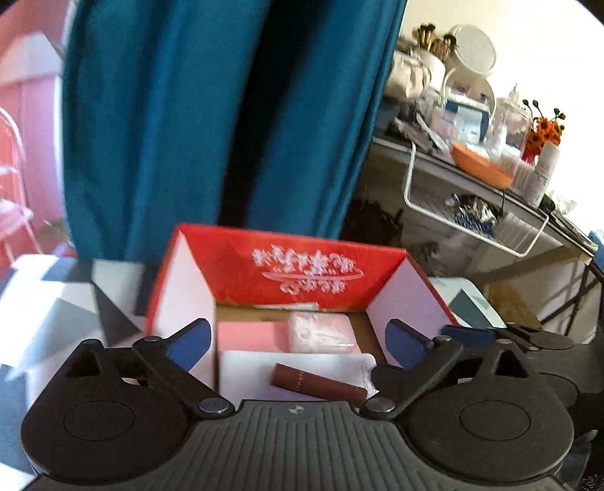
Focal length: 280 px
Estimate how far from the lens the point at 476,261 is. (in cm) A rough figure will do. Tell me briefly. Roughly 107 centimeters from the viewpoint.
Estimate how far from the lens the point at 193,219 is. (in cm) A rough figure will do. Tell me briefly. Roughly 40 centimeters from the viewpoint.
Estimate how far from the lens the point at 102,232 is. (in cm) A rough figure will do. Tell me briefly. Roughly 38 centimeters from the viewpoint.
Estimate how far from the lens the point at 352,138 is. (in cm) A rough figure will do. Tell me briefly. Roughly 42 centimeters from the viewpoint.
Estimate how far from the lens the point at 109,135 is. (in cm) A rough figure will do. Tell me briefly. Roughly 27 centimeters from the viewpoint.
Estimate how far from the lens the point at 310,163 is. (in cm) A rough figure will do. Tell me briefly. Roughly 39 centimeters from the viewpoint.
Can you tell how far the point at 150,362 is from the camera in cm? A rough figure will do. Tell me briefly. 8 centimeters, roughly.
